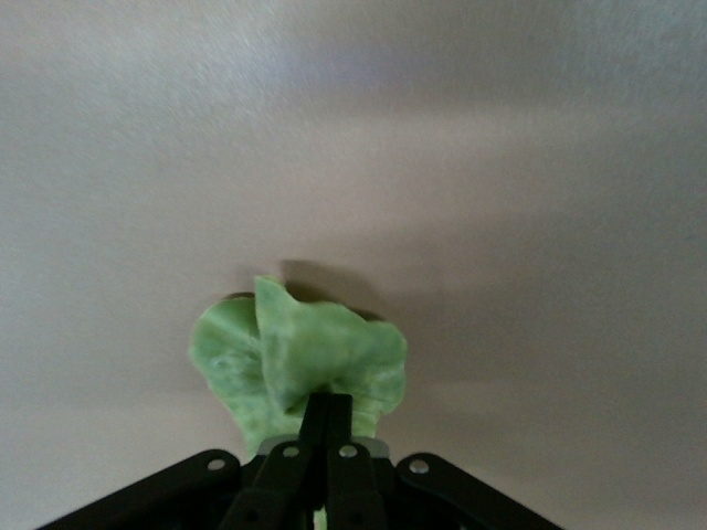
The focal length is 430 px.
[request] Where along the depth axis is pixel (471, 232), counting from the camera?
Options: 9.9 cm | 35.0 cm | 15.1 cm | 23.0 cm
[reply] 15.1 cm
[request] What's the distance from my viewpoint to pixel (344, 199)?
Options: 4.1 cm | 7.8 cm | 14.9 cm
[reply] 14.9 cm
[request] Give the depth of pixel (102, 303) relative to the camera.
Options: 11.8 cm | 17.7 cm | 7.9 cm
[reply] 17.7 cm
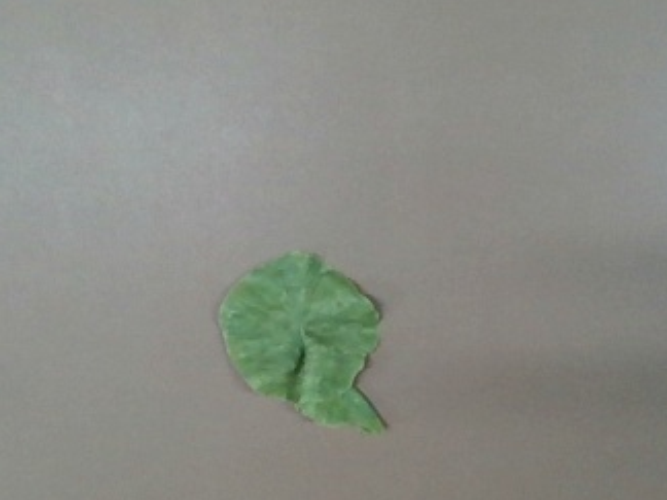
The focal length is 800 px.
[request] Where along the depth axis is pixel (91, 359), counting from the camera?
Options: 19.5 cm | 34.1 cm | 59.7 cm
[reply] 59.7 cm
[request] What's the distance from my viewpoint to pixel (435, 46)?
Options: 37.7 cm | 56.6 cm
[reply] 56.6 cm
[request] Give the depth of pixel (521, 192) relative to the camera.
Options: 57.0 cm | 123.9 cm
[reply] 57.0 cm
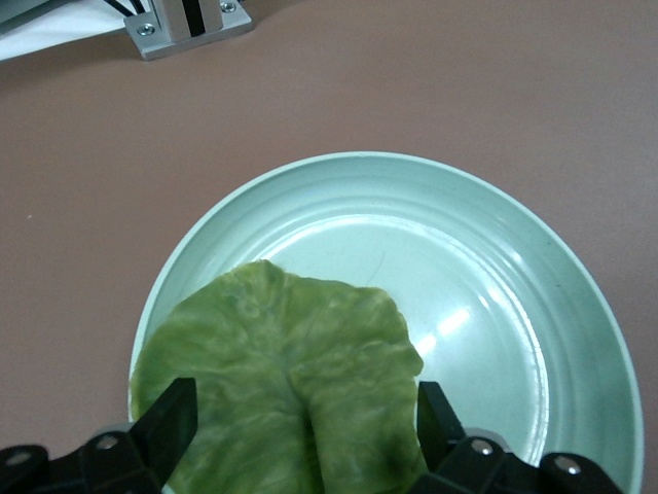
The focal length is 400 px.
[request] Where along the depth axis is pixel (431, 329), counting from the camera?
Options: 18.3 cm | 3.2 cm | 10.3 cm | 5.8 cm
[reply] 18.3 cm
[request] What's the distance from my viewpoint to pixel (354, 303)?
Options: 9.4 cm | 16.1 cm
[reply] 16.1 cm
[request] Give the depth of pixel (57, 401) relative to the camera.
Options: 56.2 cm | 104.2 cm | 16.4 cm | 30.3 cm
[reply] 16.4 cm
